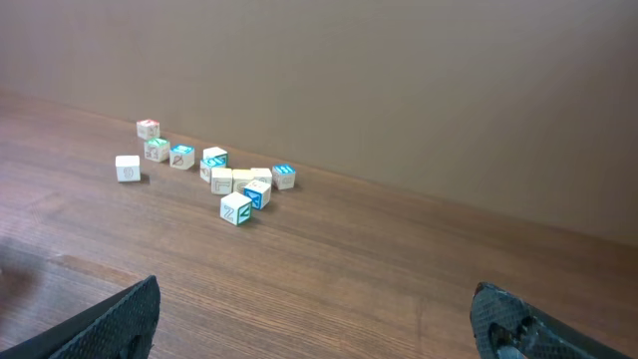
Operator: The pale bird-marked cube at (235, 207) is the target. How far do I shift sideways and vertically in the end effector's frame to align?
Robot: Left: 0.106 m; down: 0.138 m
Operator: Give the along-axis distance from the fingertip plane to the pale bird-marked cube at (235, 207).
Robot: 0.293 m
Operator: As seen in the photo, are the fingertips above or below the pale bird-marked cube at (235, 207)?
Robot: Below
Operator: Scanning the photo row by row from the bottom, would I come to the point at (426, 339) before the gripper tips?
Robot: Yes
